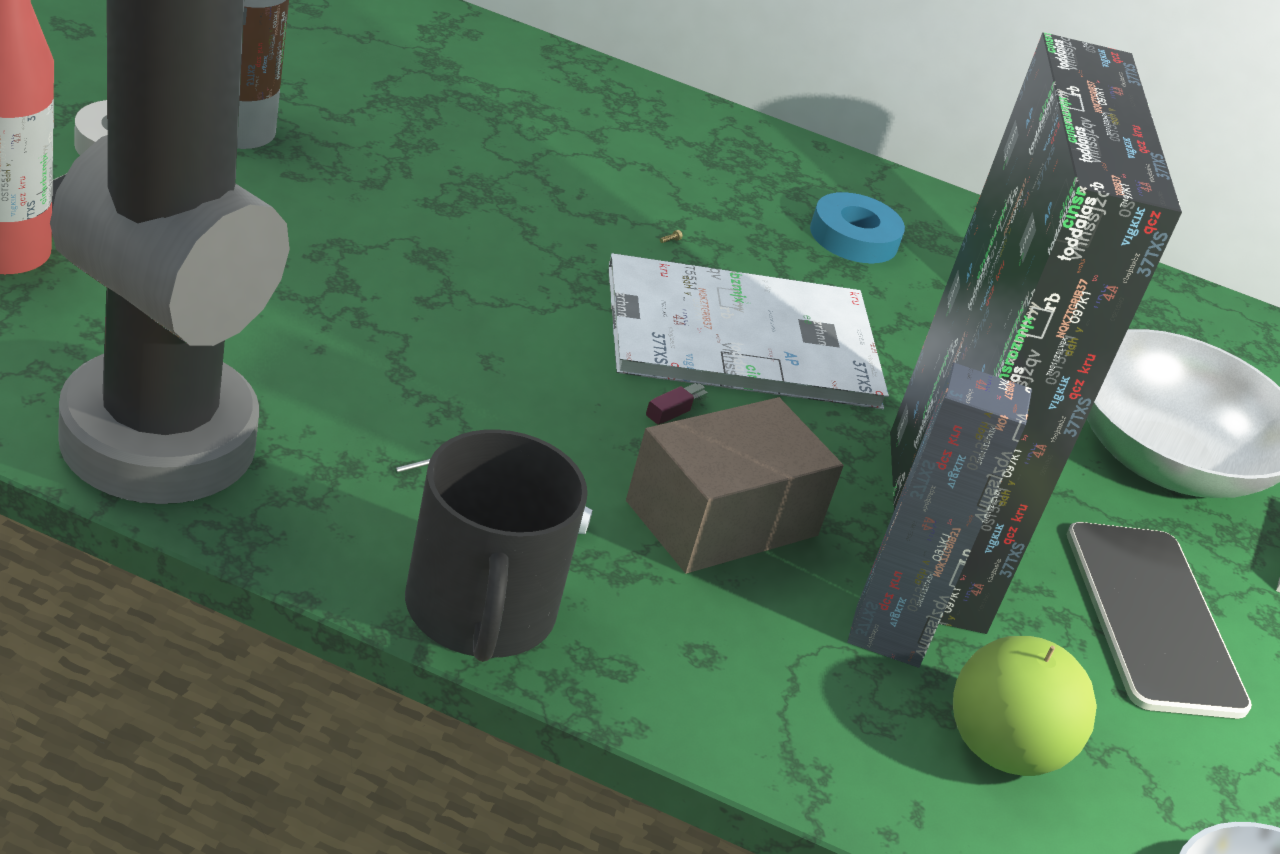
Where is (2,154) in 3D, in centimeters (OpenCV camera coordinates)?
(-39.0, -16.7, 110.5)

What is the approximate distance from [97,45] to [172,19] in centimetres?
59.8

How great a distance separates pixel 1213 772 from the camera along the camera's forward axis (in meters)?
1.036

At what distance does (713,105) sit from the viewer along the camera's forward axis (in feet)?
5.087

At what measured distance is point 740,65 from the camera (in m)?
1.543

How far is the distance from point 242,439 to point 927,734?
42.3cm

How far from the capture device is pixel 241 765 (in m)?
1.822

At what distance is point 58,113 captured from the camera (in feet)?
4.335

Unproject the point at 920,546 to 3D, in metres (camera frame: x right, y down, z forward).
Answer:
(0.156, 0.066, 1.002)

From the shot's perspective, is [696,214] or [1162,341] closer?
[1162,341]

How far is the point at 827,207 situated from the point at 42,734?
96.4cm

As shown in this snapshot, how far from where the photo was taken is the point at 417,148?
139.0cm

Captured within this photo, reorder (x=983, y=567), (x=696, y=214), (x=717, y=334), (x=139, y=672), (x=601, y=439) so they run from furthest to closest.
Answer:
(x=139, y=672), (x=696, y=214), (x=717, y=334), (x=601, y=439), (x=983, y=567)

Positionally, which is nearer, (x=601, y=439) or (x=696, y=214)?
(x=601, y=439)

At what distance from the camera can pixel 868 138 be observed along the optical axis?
1.536 meters

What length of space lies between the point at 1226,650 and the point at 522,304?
516 mm

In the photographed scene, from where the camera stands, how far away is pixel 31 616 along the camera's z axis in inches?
75.47

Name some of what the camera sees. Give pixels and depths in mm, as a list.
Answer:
- book (743, 332): 1265 mm
- box (939, 513): 986 mm
